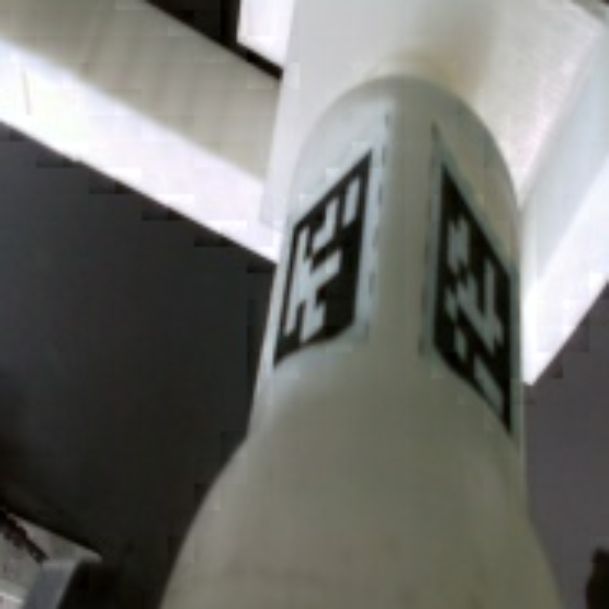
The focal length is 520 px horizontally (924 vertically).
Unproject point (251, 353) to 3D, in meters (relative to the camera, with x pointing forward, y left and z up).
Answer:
(0.266, 0.027, -0.014)

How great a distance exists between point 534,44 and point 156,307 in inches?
7.93

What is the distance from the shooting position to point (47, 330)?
0.283 metres

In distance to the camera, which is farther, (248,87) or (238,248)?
(238,248)

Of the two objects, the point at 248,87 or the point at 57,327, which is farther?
the point at 57,327

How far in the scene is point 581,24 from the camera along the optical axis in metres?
0.096

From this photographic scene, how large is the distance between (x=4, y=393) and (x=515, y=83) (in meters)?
0.314

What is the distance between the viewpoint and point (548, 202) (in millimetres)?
171

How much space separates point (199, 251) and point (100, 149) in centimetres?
6.8

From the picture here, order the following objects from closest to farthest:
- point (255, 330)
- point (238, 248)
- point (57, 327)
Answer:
point (238, 248)
point (255, 330)
point (57, 327)

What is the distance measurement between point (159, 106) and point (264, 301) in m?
0.089

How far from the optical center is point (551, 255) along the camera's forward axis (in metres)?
0.165

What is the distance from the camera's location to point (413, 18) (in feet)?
0.336

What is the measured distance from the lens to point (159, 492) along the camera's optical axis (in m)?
0.350

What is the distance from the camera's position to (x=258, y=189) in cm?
17.1

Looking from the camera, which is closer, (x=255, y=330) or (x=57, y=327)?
(x=255, y=330)

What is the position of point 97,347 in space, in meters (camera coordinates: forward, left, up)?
(0.284, 0.110, -0.013)

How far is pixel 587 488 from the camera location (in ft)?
0.905

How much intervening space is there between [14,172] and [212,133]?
0.370 ft

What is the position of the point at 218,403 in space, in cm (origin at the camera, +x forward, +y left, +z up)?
(29.2, 4.8, -3.1)

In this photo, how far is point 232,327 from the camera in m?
0.259

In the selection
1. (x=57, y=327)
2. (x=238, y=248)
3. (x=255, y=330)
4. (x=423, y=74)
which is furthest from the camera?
(x=57, y=327)

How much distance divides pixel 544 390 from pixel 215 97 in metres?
0.171
